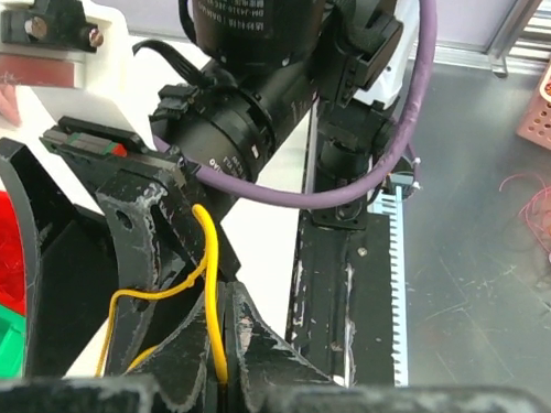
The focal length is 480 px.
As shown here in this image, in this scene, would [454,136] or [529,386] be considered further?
[454,136]

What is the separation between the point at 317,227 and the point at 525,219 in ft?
0.91

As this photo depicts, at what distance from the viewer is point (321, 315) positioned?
21.43 inches

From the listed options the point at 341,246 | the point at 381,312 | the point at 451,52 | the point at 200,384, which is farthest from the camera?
the point at 451,52

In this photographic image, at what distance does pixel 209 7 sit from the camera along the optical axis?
7.21 inches

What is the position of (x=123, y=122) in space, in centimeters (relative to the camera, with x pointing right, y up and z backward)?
(-5.4, 3.0, -16.5)

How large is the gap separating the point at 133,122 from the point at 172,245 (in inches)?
1.79

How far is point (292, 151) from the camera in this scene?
675mm

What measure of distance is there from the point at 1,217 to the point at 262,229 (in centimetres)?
31.0

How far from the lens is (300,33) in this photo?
0.19 meters

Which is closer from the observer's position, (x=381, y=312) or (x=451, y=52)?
(x=381, y=312)

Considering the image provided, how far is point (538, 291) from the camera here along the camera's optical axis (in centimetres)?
59.5

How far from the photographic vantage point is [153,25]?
0.84m

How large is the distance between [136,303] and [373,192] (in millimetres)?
512

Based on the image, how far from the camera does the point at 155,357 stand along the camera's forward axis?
3.35 inches

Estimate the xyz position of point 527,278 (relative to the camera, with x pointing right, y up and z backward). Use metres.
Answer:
(0.304, -0.088, -0.604)

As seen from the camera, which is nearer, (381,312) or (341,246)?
(381,312)

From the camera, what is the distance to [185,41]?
31.58 inches

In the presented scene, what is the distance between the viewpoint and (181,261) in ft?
0.55

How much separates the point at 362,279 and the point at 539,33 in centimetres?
60.9

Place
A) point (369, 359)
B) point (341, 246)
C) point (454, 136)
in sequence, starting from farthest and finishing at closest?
point (454, 136), point (341, 246), point (369, 359)

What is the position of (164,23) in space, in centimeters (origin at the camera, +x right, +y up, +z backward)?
(-19.7, 32.2, -83.7)

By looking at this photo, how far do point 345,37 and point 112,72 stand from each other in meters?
0.14
